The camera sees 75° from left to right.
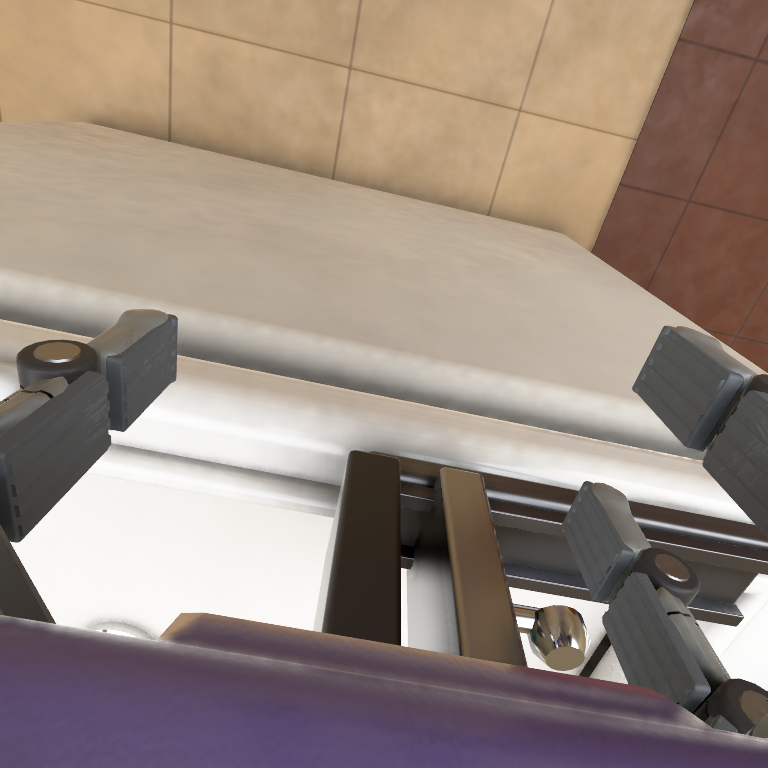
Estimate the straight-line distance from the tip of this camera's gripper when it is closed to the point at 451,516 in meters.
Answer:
0.067

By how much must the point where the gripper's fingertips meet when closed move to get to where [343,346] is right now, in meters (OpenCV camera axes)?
(-0.029, -0.026, 0.161)

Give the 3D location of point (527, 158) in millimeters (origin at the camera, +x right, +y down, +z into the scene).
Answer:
(276, -434, 963)

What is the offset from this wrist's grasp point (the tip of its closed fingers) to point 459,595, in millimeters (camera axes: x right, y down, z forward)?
(20, 64, 11)

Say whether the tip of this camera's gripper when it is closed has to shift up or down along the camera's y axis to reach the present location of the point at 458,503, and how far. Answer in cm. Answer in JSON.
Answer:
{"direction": "down", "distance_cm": 4.4}

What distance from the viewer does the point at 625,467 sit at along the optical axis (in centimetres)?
25.1

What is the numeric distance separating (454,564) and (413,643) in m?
0.053

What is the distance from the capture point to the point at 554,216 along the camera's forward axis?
1.011 metres

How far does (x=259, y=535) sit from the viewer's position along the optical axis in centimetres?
32.0

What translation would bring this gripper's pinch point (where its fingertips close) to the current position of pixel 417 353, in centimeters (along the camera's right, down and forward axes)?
(1.7, -2.2, 17.1)

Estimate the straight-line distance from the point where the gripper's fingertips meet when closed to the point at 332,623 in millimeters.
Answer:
67

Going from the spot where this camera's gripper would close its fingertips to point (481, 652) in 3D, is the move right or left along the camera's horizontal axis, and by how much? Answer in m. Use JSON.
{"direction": "right", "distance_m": 0.023}

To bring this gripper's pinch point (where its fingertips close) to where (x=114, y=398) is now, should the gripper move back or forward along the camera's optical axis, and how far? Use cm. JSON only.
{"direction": "back", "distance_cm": 3.1}

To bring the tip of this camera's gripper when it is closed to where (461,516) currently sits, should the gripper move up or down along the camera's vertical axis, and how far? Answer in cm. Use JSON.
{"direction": "down", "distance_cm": 4.8}

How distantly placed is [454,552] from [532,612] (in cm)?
4.5

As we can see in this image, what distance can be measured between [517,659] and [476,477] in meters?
0.082

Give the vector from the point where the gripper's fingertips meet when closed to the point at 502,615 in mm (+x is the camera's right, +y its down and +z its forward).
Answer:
(32, 69, 7)

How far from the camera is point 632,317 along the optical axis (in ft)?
1.708

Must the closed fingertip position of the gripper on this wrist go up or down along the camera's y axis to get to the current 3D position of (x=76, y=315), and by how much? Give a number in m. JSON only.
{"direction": "up", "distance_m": 0.043}

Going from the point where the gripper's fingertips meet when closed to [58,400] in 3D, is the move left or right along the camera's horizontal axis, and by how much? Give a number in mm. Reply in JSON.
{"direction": "left", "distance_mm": 66}
